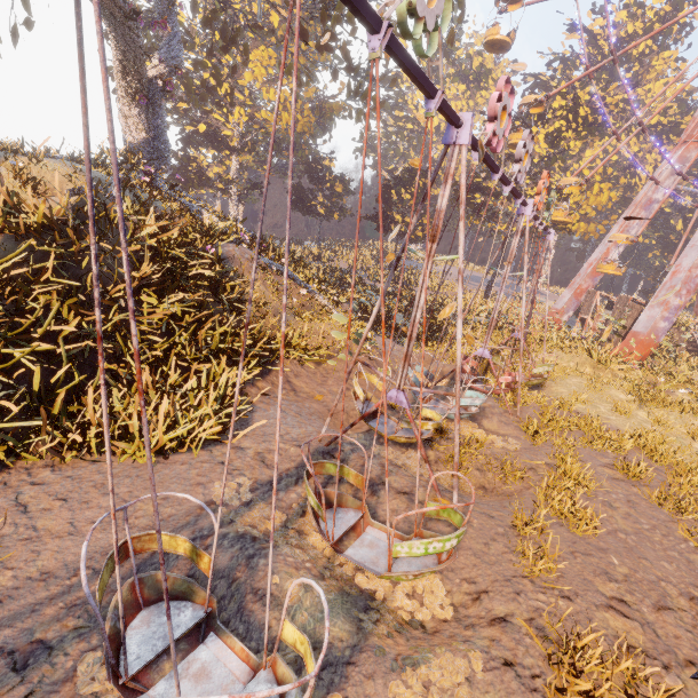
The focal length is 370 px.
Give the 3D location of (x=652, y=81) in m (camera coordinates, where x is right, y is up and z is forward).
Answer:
(42.64, 37.49, 50.96)

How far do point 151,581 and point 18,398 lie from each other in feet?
15.2

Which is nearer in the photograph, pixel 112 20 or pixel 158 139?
pixel 112 20

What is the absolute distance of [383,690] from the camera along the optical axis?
3.75 metres

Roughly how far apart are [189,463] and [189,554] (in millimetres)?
2640

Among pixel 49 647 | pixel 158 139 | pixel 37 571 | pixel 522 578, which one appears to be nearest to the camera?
pixel 49 647

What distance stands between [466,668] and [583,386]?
1513 cm

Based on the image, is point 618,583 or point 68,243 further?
point 68,243

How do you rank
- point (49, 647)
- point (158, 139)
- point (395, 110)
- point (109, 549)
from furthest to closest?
point (395, 110) > point (158, 139) > point (109, 549) > point (49, 647)

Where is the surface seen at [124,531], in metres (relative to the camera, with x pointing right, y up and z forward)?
(-3.06, -2.48, 5.01)

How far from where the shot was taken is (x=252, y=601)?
4.45 metres

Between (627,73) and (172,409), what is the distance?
66.7 meters

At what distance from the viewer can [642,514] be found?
7.36m

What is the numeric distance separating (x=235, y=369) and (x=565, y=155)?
127ft

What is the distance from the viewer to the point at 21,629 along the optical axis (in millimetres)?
3773

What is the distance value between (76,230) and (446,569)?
31.2ft

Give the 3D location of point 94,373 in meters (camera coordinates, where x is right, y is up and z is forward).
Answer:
(-5.37, -0.52, 7.78)

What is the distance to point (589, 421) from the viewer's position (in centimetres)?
1106

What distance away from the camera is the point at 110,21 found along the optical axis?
11.6 m

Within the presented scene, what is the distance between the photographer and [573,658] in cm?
397

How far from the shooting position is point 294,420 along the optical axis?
8685 mm

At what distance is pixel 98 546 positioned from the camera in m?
4.75

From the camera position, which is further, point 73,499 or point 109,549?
point 73,499
